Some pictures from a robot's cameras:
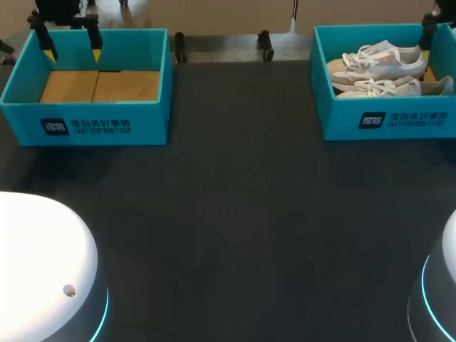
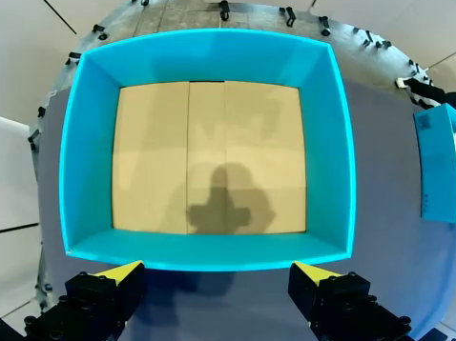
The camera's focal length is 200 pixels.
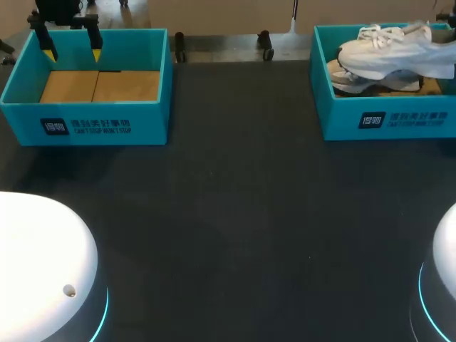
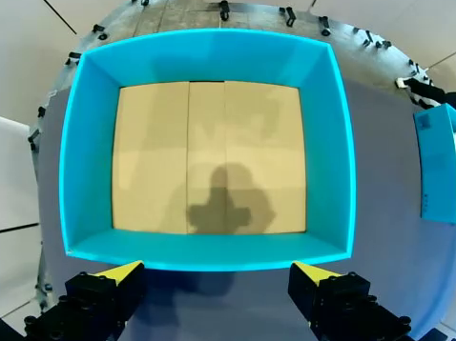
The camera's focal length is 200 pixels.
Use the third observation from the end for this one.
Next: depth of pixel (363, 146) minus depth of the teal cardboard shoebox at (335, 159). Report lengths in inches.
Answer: 4.5
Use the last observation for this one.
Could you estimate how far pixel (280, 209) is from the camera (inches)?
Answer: 13.5
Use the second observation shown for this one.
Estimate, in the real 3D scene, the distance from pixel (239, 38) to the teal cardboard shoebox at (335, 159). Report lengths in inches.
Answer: 8.4
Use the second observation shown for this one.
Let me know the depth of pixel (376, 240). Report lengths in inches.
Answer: 13.8
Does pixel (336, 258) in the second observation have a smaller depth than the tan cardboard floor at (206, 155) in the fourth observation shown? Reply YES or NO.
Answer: YES
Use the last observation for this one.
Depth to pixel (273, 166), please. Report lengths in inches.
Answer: 13.7
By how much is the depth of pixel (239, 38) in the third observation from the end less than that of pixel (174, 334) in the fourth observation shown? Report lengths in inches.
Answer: 2.8
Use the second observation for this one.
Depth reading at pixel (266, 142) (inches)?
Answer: 13.8
